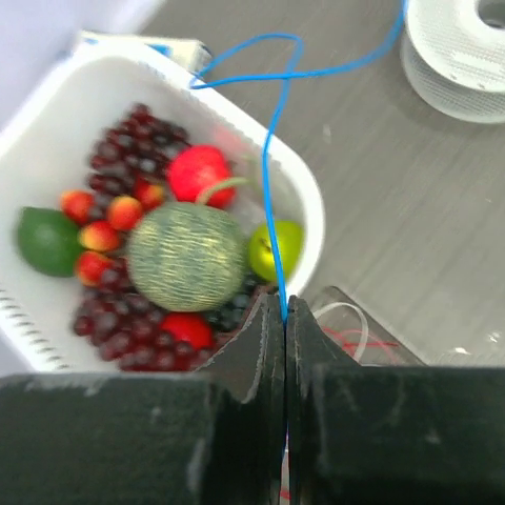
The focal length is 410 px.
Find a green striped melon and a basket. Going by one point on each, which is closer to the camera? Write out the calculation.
Green striped melon: at (186, 256), depth ≈ 38.0 cm
Basket: at (307, 200), depth ≈ 33.7 cm
Compare the depths: 33.7 < 38.0
Answer: basket
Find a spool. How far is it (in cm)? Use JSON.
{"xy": [502, 47], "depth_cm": 41.4}
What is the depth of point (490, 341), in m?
0.43
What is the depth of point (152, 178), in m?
0.49
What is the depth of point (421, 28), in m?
0.43
